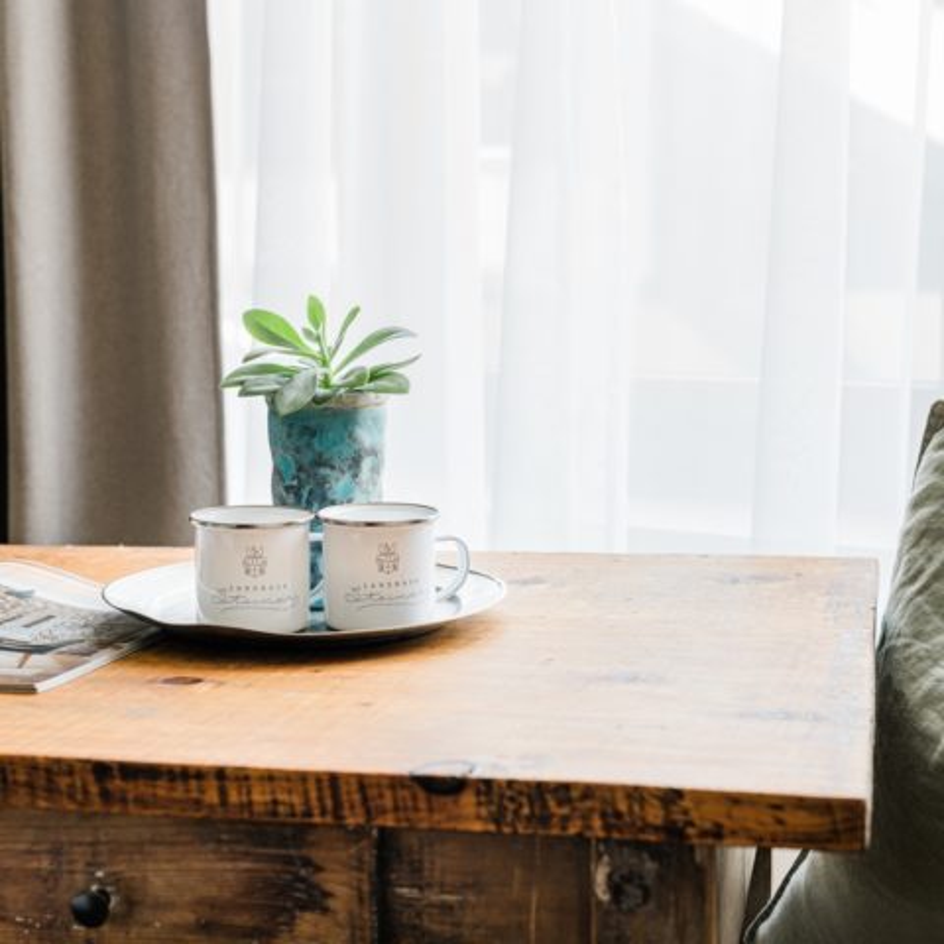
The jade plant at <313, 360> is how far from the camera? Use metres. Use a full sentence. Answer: The jade plant at <313, 360> lies at roughly 1.87 metres from the camera.
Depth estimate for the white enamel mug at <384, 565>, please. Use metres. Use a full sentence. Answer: The white enamel mug at <384, 565> appears at a camera distance of 1.68 metres.
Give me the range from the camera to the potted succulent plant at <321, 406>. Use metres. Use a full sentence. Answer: The photo places the potted succulent plant at <321, 406> at a depth of 1.74 metres.
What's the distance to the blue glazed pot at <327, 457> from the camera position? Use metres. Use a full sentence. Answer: The range from the camera to the blue glazed pot at <327, 457> is 1.76 metres.
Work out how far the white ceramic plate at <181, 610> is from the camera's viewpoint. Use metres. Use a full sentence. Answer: The camera sees the white ceramic plate at <181, 610> at a depth of 1.75 metres.
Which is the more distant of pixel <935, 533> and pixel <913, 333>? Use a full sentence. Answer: Between pixel <935, 533> and pixel <913, 333>, the object deeper in the scene is pixel <913, 333>.
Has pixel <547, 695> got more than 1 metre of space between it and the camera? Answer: Yes.
